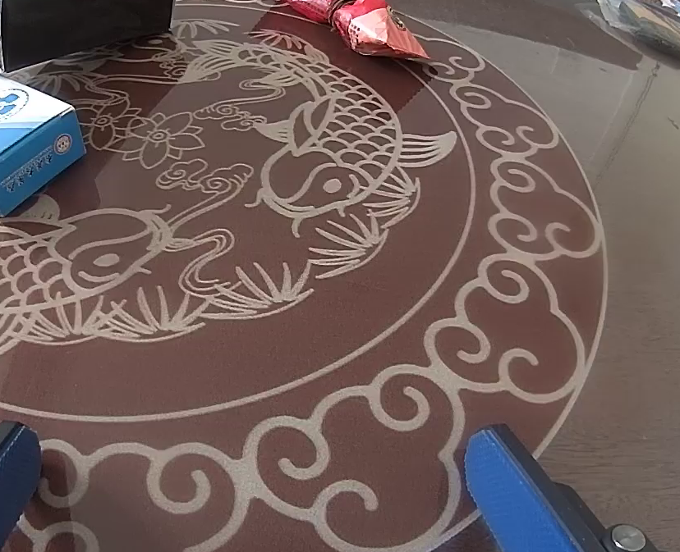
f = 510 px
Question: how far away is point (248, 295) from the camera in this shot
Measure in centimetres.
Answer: ~13.6 cm.

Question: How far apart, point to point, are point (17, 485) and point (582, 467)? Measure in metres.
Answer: ~0.138 m.

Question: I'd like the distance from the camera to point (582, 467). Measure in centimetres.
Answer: ~12.0 cm.

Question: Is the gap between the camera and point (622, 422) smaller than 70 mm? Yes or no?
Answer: No.

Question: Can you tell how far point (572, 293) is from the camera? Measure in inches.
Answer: ~6.1 in.

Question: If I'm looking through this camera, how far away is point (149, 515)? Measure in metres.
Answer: ~0.098 m.

